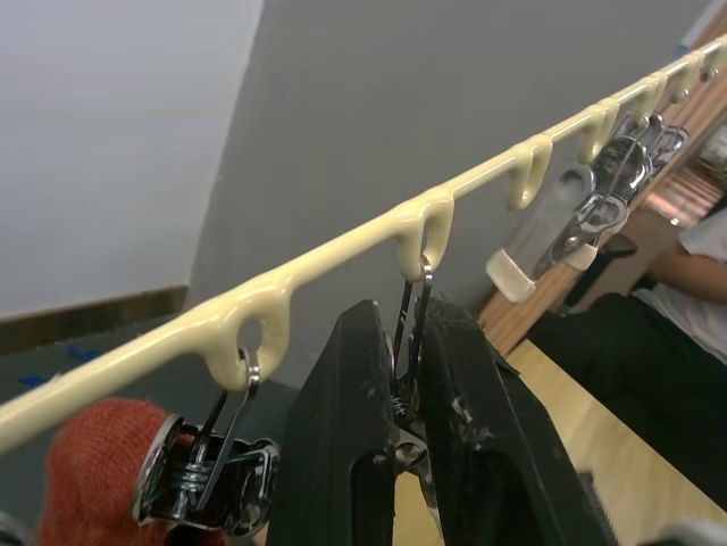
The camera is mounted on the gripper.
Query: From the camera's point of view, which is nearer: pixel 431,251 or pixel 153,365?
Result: Pixel 153,365 is in front.
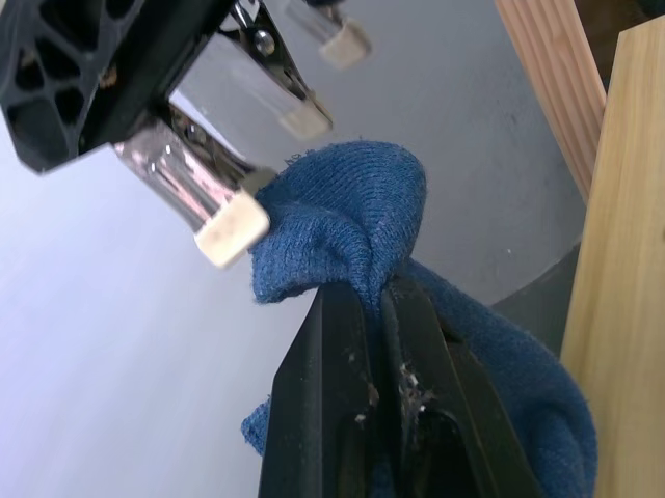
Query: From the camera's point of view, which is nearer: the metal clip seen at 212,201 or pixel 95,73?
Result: Pixel 95,73 is in front.
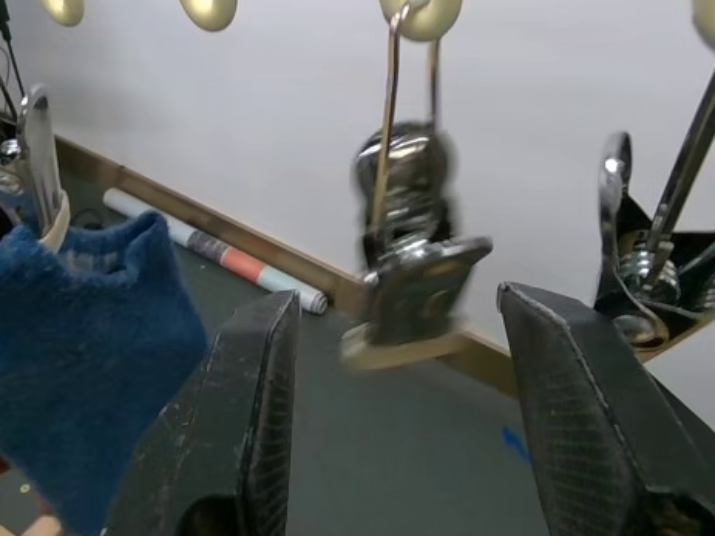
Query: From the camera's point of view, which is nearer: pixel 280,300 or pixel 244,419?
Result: Pixel 244,419 is in front.
